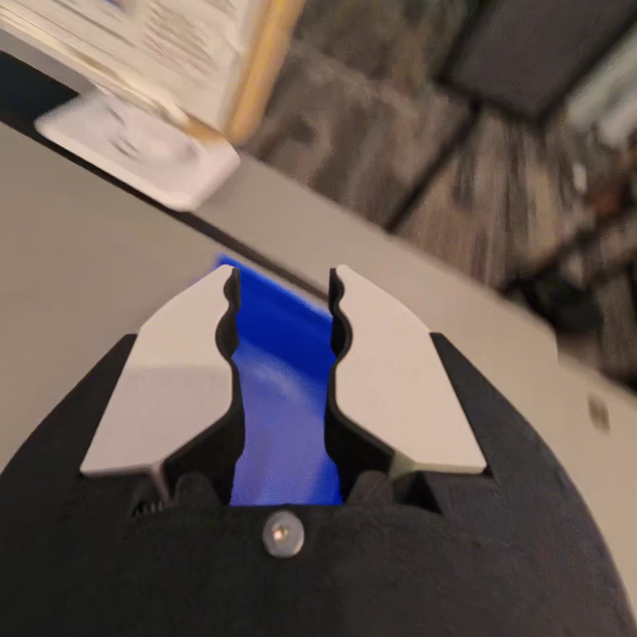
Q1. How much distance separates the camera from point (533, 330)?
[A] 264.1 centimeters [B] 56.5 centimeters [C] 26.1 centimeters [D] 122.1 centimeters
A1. B

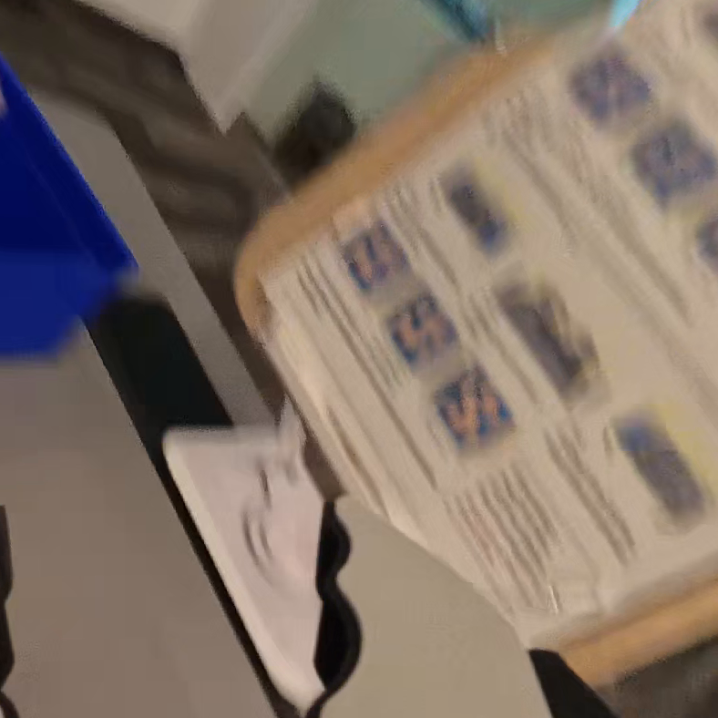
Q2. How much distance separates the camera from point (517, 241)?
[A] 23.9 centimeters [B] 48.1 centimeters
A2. B

